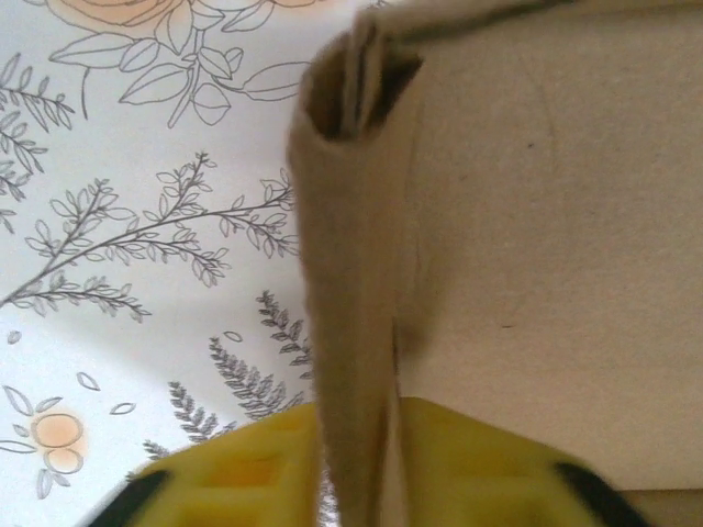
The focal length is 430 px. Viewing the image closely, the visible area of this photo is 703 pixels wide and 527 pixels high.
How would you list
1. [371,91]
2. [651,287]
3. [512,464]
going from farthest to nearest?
[651,287] > [371,91] > [512,464]

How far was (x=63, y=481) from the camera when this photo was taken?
0.126 m

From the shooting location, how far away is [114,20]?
3.98 inches

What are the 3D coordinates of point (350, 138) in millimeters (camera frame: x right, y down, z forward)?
(-1, -30, 102)

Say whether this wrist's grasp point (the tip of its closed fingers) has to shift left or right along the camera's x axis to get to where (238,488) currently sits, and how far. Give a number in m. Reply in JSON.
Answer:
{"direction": "left", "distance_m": 0.018}

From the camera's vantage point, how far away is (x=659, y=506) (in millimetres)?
145

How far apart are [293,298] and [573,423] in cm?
9.9

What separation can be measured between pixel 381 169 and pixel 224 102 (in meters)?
0.043

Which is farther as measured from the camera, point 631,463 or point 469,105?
point 631,463

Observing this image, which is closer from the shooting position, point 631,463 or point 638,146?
point 638,146

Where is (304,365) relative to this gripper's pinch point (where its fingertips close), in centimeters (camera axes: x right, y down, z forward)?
(-1.7, -0.5, 3.3)

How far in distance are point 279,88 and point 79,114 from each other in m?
0.050

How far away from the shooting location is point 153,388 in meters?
0.123

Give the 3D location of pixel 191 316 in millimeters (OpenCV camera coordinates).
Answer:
(-46, 15, 119)

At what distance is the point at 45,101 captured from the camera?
0.339 ft

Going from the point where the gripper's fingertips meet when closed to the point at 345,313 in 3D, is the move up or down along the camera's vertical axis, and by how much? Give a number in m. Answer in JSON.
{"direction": "up", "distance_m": 0.022}

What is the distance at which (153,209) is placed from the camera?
112 mm

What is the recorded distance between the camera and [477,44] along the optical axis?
107mm

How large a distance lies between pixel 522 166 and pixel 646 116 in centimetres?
3.6

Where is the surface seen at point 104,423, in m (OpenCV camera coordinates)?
(-0.073, 0.046, 0.124)

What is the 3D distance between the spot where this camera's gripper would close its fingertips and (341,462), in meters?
0.014

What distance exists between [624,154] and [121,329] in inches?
5.74

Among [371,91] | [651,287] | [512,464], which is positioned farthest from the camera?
[651,287]

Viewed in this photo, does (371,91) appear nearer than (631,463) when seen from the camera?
Yes

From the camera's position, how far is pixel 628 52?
109mm

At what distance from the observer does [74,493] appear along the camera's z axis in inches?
5.02

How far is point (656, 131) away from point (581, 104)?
23 mm
